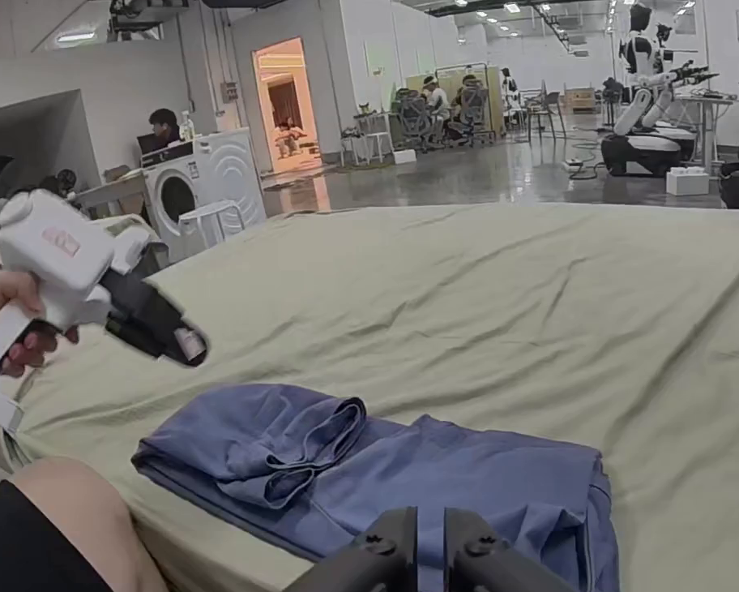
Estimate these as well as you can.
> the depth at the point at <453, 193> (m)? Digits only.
4.08
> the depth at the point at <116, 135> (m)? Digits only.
6.58
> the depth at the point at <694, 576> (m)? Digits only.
0.21
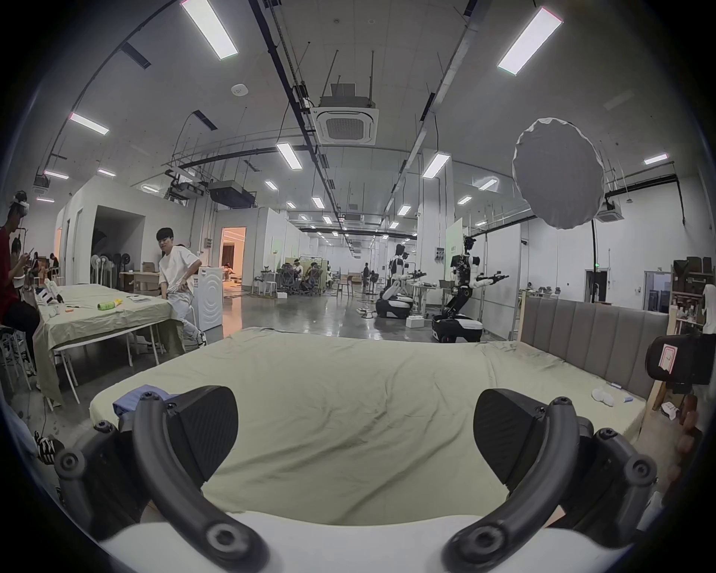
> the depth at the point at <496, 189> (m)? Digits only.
7.02
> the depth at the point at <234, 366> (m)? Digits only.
0.72
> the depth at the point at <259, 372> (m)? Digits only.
0.71
